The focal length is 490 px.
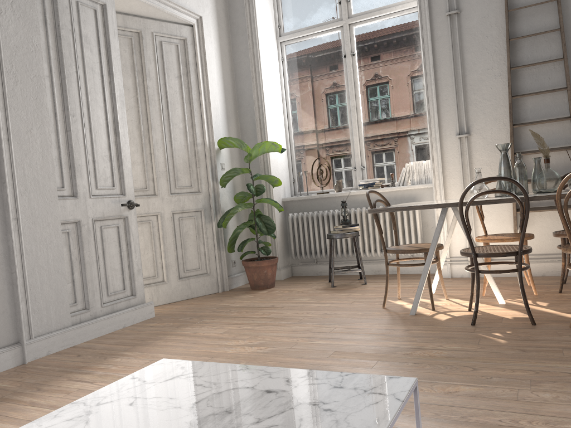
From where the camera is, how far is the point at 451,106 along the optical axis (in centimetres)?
474

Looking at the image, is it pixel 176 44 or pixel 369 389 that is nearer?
pixel 369 389

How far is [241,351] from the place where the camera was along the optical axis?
3.02 metres

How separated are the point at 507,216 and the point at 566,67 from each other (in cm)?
137

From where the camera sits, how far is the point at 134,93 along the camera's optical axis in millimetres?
4745

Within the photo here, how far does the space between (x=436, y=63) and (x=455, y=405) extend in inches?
144

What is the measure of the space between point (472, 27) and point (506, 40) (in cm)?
34

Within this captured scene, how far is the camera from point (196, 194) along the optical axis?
5.11 metres

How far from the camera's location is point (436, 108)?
4.76 meters

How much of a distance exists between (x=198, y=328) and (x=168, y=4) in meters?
3.12

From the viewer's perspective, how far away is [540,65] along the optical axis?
439 centimetres

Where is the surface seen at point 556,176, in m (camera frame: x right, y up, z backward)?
(1.82, 0.28, -3.31)

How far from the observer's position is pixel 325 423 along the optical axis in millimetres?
1066

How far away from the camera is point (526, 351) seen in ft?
8.34

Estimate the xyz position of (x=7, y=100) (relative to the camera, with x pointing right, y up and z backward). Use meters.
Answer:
(-1.83, 0.78, -3.25)

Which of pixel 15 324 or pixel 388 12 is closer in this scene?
pixel 15 324

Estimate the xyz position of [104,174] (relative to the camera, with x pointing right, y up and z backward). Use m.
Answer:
(-1.46, 0.35, -4.00)

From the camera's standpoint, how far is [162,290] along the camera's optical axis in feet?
15.8

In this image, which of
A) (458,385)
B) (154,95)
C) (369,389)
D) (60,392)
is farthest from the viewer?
(154,95)

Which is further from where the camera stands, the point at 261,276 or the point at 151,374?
the point at 261,276

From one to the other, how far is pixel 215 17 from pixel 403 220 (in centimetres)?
306

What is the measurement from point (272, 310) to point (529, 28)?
3359mm

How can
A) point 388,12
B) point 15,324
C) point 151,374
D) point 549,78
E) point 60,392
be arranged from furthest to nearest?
point 388,12 > point 549,78 > point 15,324 > point 60,392 > point 151,374
